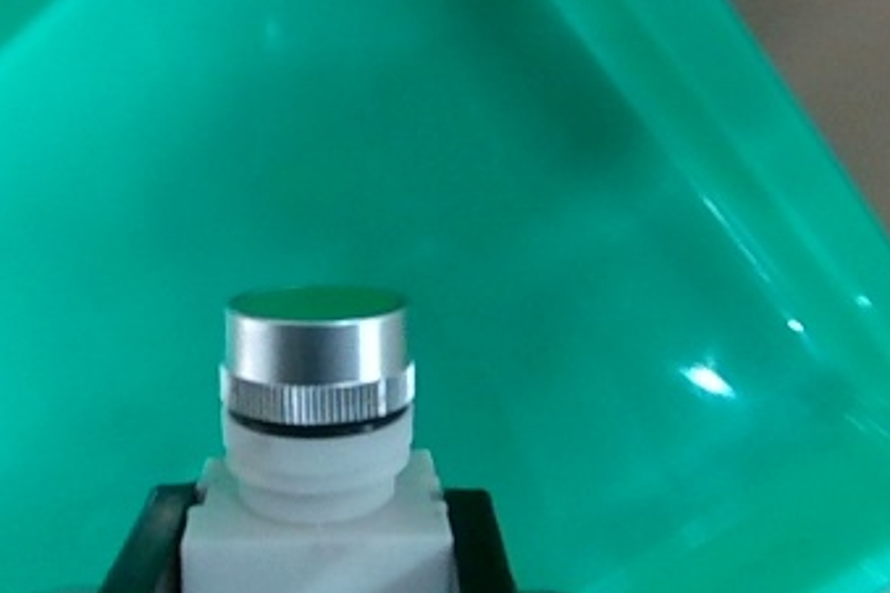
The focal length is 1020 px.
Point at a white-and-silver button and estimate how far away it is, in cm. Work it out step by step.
Position in the image: (316, 413)
Edge pixels: (223, 362), (406, 355)
Size in the image = sqrt((406 - 223)^2 + (362 - 355)^2) = 183 px
Physical size: about 2.7 cm
Distance = focal length * physical size / size in the image = 1020 * 2.7 / 183 = 15.0 cm
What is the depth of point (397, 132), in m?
0.229
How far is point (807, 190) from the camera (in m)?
0.213
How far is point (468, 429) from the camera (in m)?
0.263
